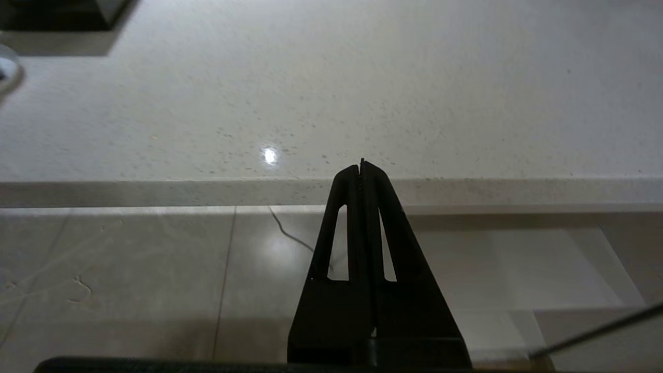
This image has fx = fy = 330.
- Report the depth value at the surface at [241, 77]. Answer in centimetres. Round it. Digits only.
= 33
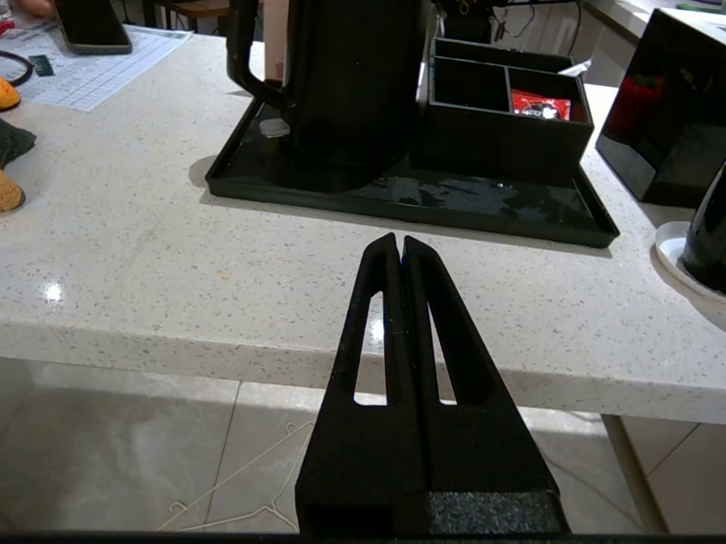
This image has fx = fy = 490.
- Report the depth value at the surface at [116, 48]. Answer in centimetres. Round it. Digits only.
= 66
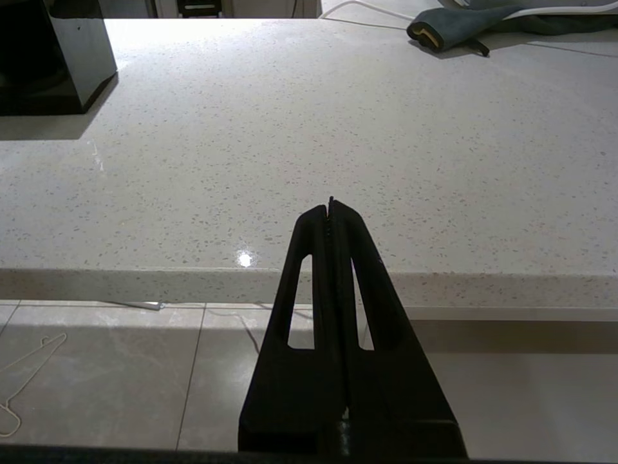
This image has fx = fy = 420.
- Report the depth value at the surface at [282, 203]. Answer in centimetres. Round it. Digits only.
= 33
